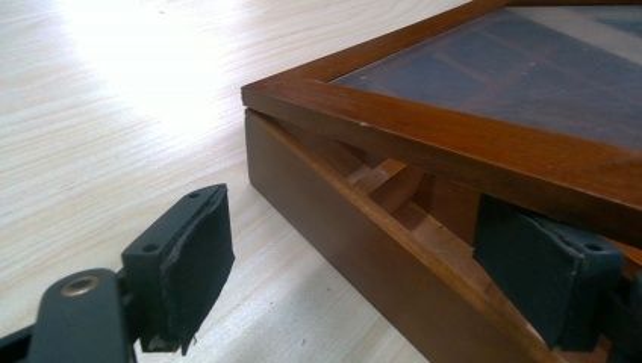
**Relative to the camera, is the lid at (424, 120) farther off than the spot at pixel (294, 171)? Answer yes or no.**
no

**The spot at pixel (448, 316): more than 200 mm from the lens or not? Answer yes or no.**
no

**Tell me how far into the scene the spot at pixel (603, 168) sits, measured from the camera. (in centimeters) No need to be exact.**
Looks like 7 cm.

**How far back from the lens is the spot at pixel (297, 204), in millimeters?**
The spot at pixel (297, 204) sits about 159 mm away.

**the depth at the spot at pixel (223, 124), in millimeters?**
The spot at pixel (223, 124) sits about 218 mm away.

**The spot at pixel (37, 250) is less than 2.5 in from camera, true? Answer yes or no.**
no

